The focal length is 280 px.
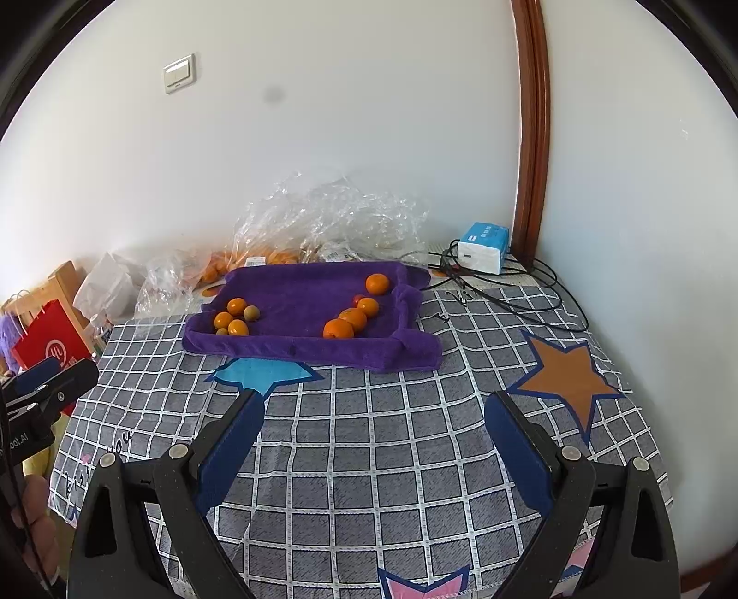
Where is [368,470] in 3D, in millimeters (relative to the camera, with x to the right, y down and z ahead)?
(-6, 154, 250)

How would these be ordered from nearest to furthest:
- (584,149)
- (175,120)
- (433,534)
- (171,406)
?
(433,534), (171,406), (584,149), (175,120)

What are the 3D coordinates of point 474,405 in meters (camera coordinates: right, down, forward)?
(0.112, 0.102, 0.292)

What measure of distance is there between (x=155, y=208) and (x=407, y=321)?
70.7cm

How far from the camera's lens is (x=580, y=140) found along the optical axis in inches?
14.37

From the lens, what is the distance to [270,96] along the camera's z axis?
1.454 ft

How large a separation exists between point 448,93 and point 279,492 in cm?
73.9

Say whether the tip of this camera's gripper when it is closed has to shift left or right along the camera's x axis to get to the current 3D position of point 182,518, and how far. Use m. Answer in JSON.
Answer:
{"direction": "left", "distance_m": 0.045}

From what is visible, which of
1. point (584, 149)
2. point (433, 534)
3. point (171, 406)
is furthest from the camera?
point (584, 149)

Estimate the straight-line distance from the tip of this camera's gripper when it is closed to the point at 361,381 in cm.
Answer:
22.3

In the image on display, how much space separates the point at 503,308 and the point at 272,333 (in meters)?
0.376

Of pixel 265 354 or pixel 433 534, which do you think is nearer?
pixel 433 534

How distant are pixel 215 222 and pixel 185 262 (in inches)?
5.61

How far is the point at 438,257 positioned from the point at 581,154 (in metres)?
0.390

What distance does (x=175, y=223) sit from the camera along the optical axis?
58.1cm

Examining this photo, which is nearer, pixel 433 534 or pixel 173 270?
pixel 433 534

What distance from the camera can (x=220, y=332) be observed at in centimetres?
39.4

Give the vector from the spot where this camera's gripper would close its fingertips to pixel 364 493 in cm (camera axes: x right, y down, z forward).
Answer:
(-1.1, 13.4, 10.2)

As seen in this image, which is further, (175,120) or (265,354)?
(175,120)

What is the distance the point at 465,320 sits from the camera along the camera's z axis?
1.375ft

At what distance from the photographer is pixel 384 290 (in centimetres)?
47.4

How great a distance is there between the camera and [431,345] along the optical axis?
345 mm

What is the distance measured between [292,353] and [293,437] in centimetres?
12.1

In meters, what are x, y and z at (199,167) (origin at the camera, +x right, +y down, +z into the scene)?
(-0.415, -0.347, 0.511)

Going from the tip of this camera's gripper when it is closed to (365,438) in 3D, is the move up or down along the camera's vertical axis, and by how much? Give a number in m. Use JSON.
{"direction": "down", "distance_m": 0.097}

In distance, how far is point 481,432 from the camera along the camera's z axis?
0.266 metres

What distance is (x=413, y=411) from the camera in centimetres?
30.7
